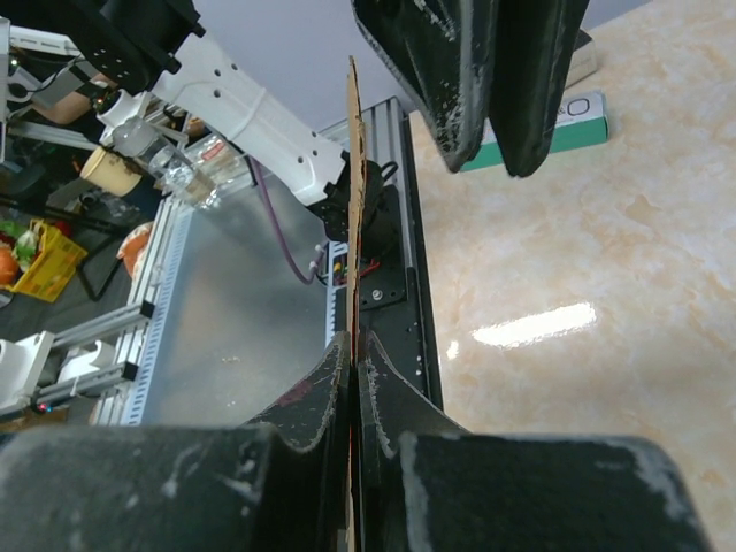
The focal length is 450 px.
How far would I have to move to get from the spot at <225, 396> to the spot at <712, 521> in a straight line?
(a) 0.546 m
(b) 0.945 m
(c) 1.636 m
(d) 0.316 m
a
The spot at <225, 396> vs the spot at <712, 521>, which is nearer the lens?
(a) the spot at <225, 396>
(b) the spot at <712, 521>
b
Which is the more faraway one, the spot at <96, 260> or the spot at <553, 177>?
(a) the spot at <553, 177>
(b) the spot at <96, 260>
b
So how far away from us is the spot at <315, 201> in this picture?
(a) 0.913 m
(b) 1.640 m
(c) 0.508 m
c
